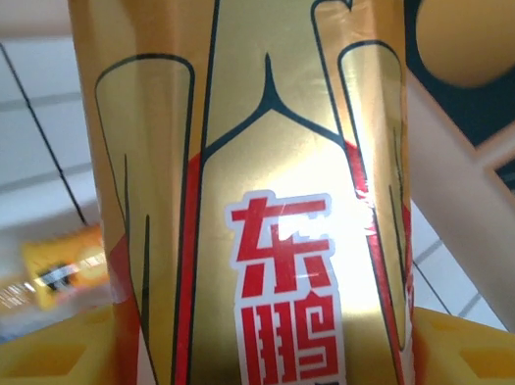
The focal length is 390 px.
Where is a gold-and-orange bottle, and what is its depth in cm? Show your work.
Position in the image: (241, 68)
Endpoints: (97, 185), (406, 174)
Apparent span = √((406 - 97)² + (185 - 174)²) = 309 px
Physical span ≈ 5.7 cm
Depth = focal length × physical span / apparent span = 390 × 5.7 / 309 = 7.2 cm
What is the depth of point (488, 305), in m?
0.62
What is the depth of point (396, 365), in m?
0.07
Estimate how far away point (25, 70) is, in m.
0.46
